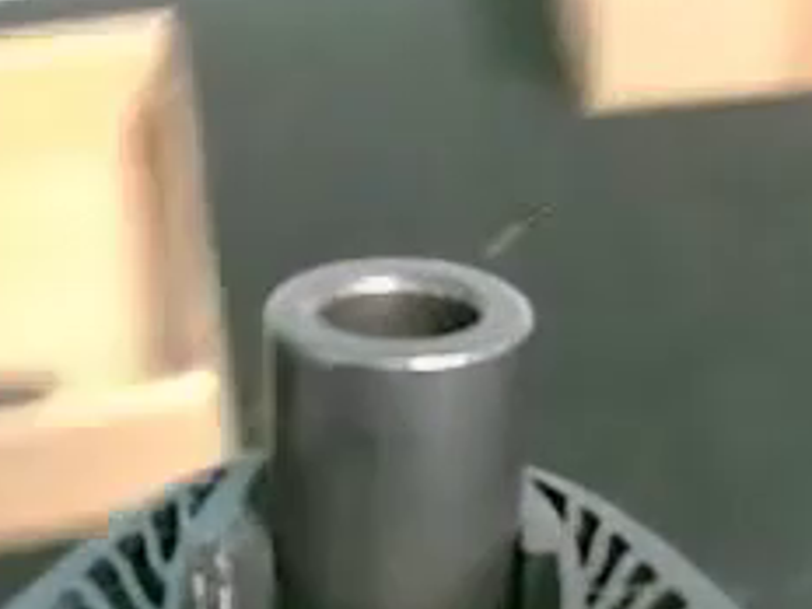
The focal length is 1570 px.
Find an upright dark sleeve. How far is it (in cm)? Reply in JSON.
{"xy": [397, 575], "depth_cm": 11.8}
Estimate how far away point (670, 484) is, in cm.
38.2
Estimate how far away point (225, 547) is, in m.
0.12
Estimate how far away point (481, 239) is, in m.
0.45
